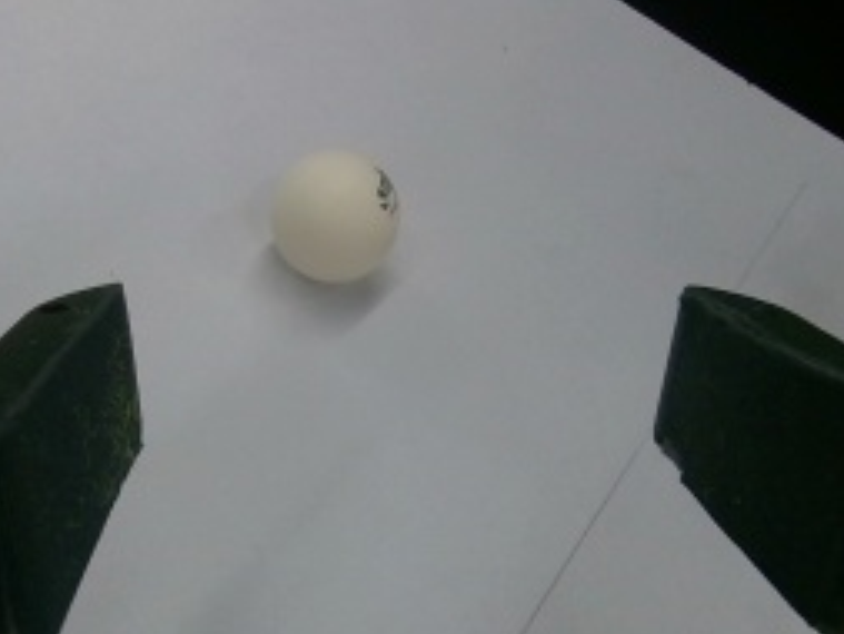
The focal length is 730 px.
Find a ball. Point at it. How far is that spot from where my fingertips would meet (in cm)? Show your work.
Where the fingertips would meet: at (384, 361), depth ~ 10.8 cm
Ball: at (338, 218), depth ~ 20.7 cm
Ahead = object depth - fingertip depth = 20.7 - 10.8 = 9.9 cm
Right of the fingertips ~ -0.9 cm
Down from the fingertips ~ -4.5 cm
Total distance = sqrt(ahead**2 + right**2 + down**2) = sqrt(9.9**2 + (-0.9)**2 + (-4.5)**2) = 10.9 cm
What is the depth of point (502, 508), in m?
0.206
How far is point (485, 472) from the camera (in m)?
0.211
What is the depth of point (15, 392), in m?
0.076
